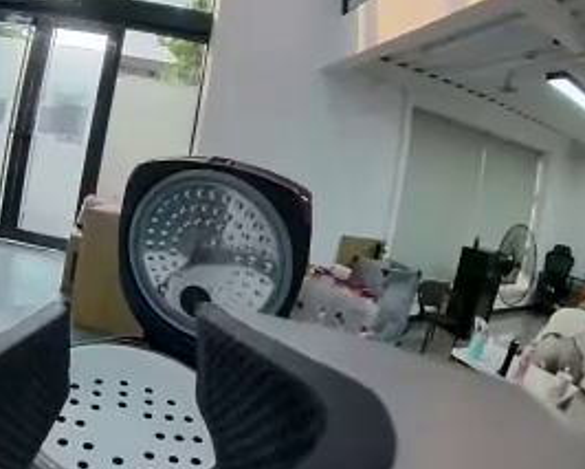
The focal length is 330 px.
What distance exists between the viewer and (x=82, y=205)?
9.077 feet

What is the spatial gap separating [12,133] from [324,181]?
3.218 m

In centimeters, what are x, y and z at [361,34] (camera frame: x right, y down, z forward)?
(70.7, -162.4, 270.3)

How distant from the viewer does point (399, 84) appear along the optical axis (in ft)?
12.274

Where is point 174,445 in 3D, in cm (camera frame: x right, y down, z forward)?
(-10.8, 24.2, 35.0)

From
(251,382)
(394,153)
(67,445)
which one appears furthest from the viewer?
(394,153)

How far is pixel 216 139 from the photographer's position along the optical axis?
2979 mm

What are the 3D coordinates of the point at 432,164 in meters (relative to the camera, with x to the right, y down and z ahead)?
(1.708, -0.765, 4.245)

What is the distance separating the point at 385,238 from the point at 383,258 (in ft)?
0.708

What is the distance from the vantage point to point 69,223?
110.27 inches

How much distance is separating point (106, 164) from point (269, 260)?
299.7 centimetres

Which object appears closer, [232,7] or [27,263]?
[27,263]

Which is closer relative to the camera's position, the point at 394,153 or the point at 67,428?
the point at 67,428

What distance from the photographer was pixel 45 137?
2.487 metres

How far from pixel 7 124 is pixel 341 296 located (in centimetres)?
351.7

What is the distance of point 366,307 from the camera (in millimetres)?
2988

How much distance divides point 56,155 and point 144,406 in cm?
313.4

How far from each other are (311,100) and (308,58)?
42.3 centimetres

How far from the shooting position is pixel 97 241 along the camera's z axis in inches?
71.56

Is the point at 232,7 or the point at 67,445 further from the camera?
the point at 232,7

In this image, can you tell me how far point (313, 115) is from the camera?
334.0 centimetres

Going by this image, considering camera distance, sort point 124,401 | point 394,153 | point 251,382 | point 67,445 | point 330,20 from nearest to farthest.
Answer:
point 251,382 → point 67,445 → point 124,401 → point 330,20 → point 394,153

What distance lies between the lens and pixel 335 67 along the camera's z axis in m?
3.212
